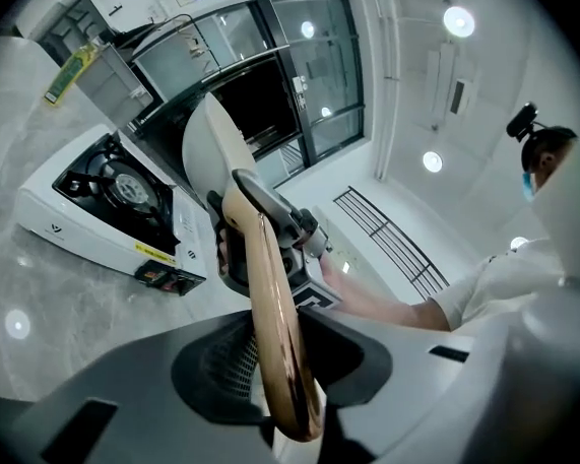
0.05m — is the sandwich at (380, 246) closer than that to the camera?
no sandwich visible
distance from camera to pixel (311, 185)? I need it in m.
3.60m
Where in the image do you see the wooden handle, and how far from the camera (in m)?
(270, 293), 0.09m
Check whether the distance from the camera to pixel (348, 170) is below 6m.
yep
